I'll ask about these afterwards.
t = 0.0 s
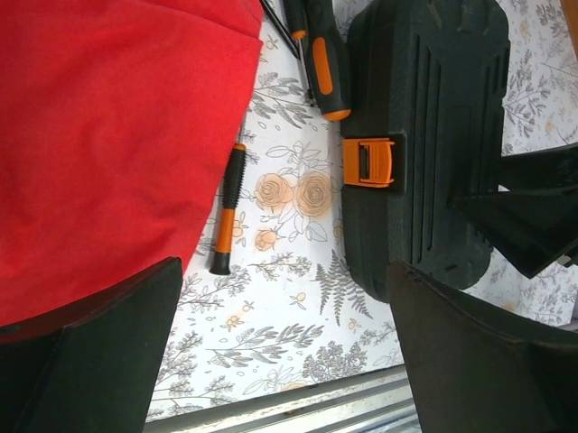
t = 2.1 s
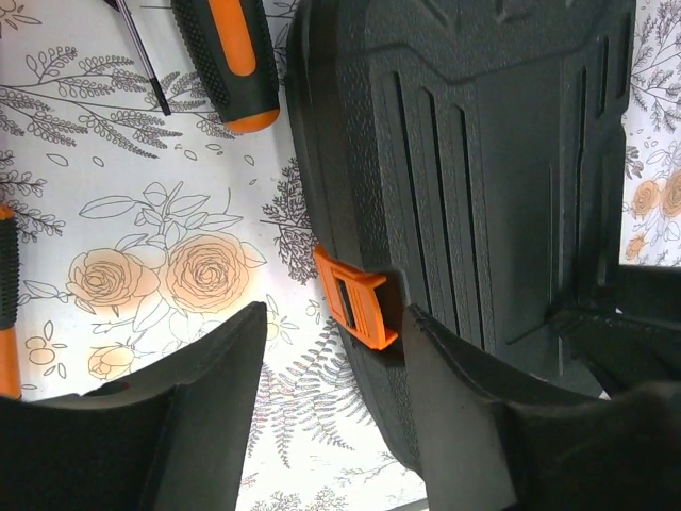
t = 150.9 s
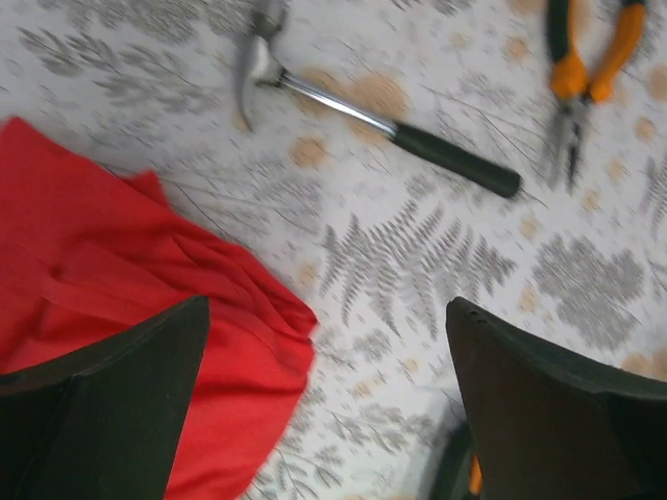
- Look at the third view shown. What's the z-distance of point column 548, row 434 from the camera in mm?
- 79 mm
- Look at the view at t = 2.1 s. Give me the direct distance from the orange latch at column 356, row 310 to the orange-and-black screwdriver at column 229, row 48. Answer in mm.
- 106 mm
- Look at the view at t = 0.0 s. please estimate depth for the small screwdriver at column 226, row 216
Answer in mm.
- 249 mm
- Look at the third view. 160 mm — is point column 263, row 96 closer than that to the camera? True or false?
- False
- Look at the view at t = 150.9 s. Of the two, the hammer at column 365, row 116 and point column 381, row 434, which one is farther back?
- Point column 381, row 434
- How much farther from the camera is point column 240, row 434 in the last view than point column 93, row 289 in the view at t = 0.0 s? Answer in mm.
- 47 mm
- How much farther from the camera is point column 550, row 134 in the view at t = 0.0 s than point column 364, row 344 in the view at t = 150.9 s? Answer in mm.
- 186 mm
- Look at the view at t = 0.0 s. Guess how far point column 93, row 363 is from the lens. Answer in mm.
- 83 mm
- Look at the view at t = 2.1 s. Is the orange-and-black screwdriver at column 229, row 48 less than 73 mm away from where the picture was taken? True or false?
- False
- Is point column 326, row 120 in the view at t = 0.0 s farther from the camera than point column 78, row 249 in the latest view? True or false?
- True
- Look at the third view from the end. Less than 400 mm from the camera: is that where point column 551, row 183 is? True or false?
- True
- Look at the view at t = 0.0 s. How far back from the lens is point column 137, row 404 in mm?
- 108 mm
